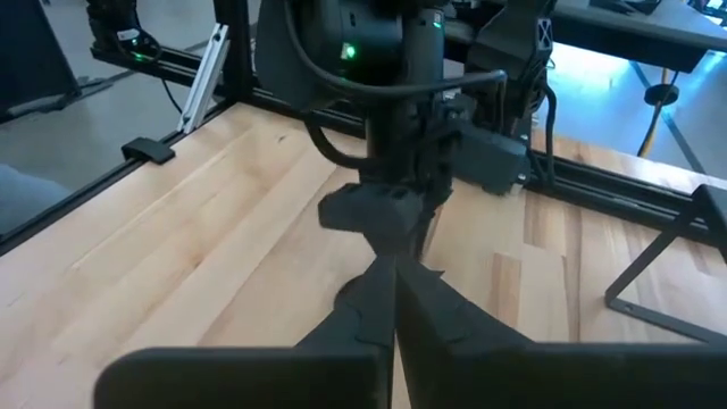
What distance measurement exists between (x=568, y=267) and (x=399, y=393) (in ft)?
0.746

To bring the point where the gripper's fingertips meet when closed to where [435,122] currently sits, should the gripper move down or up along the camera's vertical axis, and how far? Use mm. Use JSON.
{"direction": "up", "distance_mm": 75}

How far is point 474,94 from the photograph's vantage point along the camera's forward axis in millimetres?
444

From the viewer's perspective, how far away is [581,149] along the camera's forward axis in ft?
1.812

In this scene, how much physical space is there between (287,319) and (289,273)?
47mm

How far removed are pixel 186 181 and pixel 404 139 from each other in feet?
0.911

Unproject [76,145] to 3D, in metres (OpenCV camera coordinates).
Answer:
(-1.363, -0.294, 1.751)

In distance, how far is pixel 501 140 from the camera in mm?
249

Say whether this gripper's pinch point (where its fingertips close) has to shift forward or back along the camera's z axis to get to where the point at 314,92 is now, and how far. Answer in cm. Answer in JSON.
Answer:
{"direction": "forward", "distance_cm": 8.2}

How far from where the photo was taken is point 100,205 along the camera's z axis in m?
0.366

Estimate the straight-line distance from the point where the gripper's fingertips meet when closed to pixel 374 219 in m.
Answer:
0.095

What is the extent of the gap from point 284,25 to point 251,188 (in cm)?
25.0

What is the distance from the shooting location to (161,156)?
16.74 inches

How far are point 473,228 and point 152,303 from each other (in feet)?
1.029

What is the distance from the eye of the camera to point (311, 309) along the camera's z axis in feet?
1.003

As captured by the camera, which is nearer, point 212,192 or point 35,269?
point 35,269

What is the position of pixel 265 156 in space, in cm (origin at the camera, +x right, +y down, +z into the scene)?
(-11.8, -6.3, 45.8)

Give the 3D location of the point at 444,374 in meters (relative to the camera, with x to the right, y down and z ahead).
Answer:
(0.014, 0.029, 0.063)

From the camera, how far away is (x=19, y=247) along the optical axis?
1.047 ft

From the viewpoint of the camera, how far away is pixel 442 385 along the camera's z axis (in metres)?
0.064

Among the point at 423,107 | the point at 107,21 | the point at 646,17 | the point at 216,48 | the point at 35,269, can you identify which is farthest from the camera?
the point at 646,17

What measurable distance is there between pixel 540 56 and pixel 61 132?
87.36 inches

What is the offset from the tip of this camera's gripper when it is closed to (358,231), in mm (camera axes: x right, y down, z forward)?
(-12, -5, 101)

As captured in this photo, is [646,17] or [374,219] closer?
[374,219]

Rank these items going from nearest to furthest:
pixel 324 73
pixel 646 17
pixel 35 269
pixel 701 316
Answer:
pixel 324 73
pixel 35 269
pixel 701 316
pixel 646 17

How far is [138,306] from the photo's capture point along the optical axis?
29.0 centimetres

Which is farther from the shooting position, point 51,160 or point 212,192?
point 51,160
